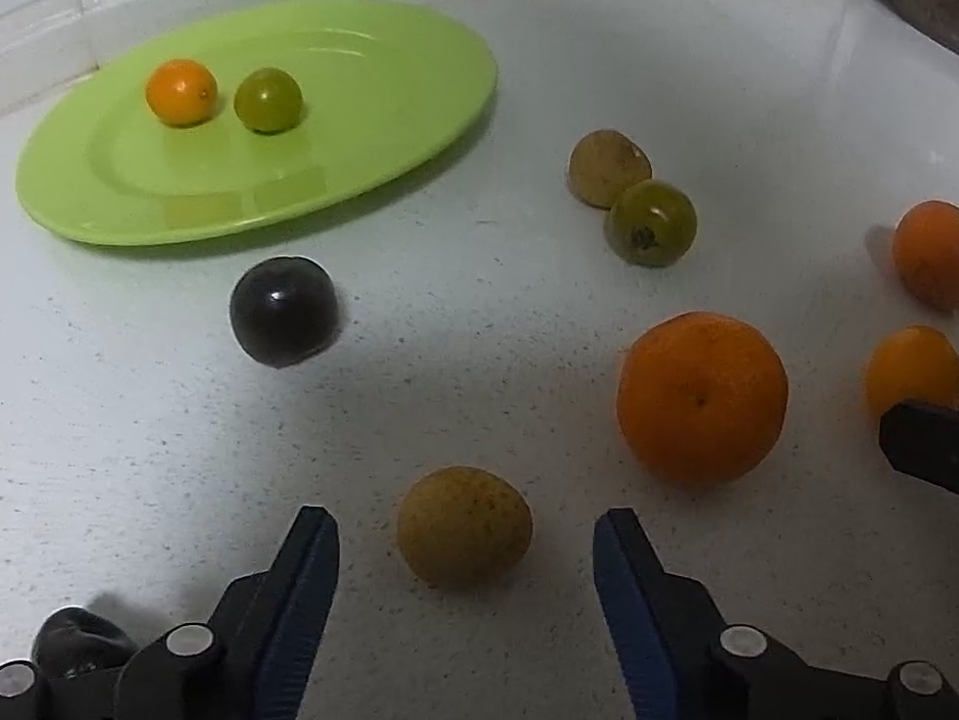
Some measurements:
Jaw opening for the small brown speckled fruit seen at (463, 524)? 1.1 in
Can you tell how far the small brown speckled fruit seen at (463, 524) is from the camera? 4.7 in
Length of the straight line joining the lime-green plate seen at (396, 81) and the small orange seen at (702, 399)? 8.3 in
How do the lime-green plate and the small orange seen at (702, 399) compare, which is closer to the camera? the small orange
